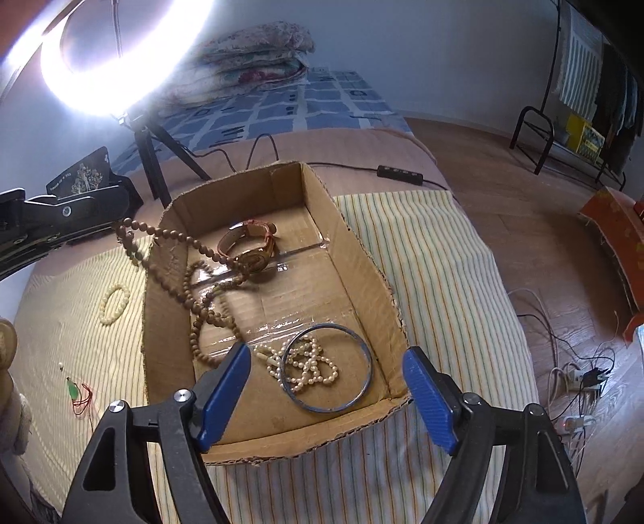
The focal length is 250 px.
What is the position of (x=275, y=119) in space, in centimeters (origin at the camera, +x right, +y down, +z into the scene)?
(-12.6, -41.6, 54.0)

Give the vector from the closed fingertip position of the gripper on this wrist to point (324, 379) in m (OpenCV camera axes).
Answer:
(-0.001, 0.039, 0.049)

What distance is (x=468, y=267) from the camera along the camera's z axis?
241 millimetres

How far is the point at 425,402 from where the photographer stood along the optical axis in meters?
0.083

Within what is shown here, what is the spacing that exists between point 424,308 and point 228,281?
194 mm

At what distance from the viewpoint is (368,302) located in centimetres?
18.9

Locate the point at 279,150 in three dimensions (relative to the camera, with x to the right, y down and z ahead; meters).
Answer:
(-0.081, -0.233, 0.400)

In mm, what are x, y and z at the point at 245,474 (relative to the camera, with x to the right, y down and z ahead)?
(-62, 154, 145)

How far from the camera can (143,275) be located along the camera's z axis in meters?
0.256

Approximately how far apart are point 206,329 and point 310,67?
59.32 inches

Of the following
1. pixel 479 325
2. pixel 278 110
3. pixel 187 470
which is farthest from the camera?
pixel 278 110

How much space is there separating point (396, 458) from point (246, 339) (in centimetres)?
16.1

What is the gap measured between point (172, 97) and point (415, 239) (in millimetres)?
1150

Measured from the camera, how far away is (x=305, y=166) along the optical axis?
247 mm

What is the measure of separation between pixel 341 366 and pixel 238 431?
0.328ft

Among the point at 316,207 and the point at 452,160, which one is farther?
the point at 452,160

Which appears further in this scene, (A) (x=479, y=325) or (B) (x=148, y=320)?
(A) (x=479, y=325)

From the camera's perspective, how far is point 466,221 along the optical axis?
28.0 cm

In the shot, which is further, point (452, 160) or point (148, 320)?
point (452, 160)

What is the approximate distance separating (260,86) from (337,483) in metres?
1.174

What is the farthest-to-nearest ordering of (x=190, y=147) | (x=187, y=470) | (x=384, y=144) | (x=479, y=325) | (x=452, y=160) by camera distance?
(x=452, y=160) → (x=190, y=147) → (x=384, y=144) → (x=479, y=325) → (x=187, y=470)

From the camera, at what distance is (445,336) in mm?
203

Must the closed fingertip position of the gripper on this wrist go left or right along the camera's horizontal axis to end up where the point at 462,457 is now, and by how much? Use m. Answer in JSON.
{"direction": "right", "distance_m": 0.036}

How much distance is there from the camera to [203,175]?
36.7cm

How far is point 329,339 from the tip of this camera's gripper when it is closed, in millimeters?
73

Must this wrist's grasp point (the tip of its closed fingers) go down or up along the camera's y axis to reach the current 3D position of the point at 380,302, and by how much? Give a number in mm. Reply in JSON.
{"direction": "up", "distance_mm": 21}

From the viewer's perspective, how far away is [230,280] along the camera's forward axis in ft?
0.784
